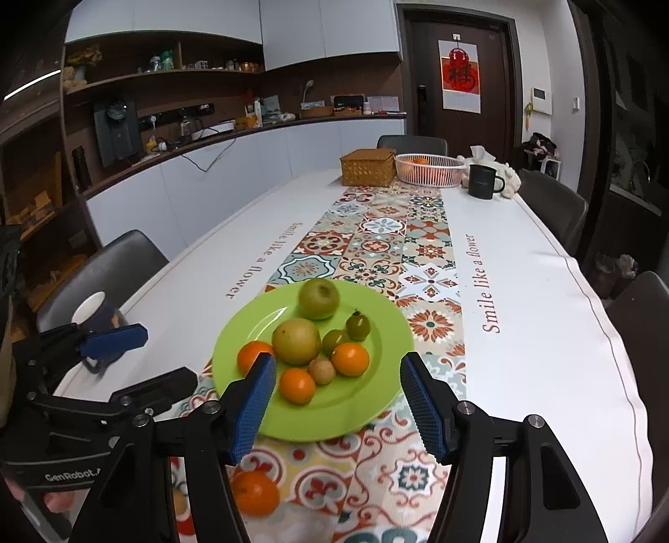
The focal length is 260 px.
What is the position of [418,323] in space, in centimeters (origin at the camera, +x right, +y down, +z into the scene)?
(9.8, 4.3, 30.2)

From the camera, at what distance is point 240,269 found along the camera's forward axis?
441 millimetres

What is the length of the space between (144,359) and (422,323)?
382mm

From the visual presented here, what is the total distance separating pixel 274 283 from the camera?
0.395 metres

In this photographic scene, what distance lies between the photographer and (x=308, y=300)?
11.28 inches

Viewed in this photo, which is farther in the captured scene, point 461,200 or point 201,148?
point 201,148

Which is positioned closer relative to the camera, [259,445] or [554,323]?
[259,445]

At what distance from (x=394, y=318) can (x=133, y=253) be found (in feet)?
1.892

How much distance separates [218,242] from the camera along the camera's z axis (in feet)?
1.798

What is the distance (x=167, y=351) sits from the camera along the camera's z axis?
0.957 ft

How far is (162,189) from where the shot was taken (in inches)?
33.82

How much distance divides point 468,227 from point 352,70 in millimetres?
1878

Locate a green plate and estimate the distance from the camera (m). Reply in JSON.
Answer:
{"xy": [389, 334], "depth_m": 0.273}

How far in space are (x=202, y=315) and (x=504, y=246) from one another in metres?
0.561

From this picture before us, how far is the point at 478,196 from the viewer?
0.663 m

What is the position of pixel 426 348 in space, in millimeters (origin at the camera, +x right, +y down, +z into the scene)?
(98, 68, 270)

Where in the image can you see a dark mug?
[96, 311]

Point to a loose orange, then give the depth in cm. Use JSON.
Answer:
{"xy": [255, 493], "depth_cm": 13.5}

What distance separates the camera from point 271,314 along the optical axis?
318 mm

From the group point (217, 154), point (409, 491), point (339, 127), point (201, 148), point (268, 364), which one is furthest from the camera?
point (339, 127)
